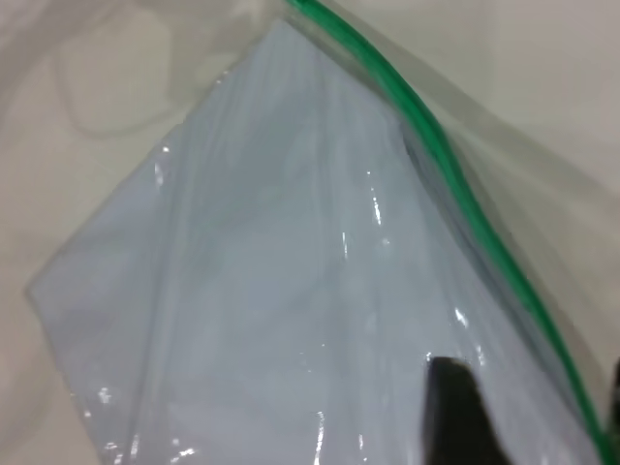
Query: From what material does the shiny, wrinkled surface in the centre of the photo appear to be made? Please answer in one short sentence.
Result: It appears to be made of thin, flexible plastic.
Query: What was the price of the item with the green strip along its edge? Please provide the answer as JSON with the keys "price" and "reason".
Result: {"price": null, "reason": "The price cannot be determined from the photo."}
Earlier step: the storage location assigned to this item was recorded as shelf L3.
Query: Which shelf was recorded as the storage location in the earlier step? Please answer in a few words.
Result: Shelf L3.
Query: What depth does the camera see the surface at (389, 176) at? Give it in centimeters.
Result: From the lens, the surface at (389, 176) is about 25.6 cm away.
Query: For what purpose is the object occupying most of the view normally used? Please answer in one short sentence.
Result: It is normally used to store and protect small items.
